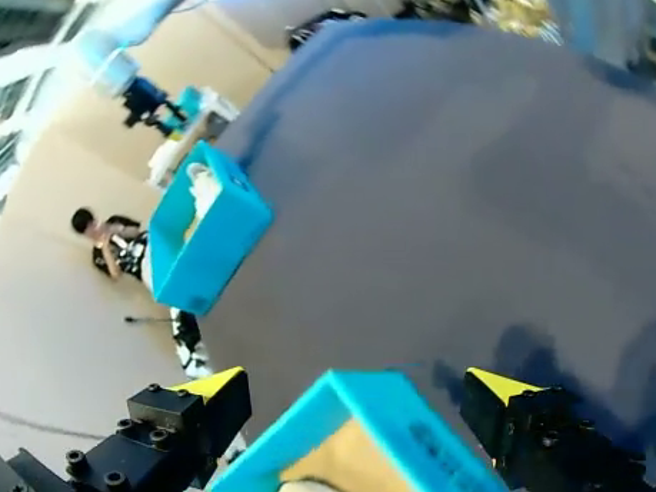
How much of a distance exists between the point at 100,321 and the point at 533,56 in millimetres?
2487

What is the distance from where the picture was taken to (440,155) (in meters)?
0.435

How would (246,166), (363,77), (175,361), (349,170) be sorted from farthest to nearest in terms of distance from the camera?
(175,361)
(246,166)
(363,77)
(349,170)

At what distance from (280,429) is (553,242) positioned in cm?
37.8

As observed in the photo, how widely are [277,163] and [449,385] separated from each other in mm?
608

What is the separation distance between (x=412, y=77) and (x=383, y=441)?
62.9 centimetres

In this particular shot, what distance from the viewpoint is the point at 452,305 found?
345 millimetres

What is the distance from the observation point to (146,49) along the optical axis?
5.358 ft

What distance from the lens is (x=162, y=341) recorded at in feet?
6.579

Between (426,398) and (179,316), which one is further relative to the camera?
(179,316)

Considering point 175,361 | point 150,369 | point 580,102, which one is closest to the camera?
point 580,102

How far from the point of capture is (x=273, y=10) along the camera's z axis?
1.737m

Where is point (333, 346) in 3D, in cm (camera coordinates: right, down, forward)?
(0.7, 14.9, 43.0)

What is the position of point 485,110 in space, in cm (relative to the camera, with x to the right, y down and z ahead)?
(25.1, -22.6, 41.1)

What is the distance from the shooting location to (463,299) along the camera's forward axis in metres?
0.338

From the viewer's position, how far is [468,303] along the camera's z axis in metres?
0.332

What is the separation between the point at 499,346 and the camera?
289mm

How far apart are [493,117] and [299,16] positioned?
2.167m

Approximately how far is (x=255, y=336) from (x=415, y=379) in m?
0.321

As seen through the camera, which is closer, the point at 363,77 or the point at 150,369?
the point at 363,77

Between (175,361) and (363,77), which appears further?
(175,361)

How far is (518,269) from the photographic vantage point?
1.005 ft

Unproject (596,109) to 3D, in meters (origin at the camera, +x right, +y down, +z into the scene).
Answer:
(0.395, -0.216, 0.283)
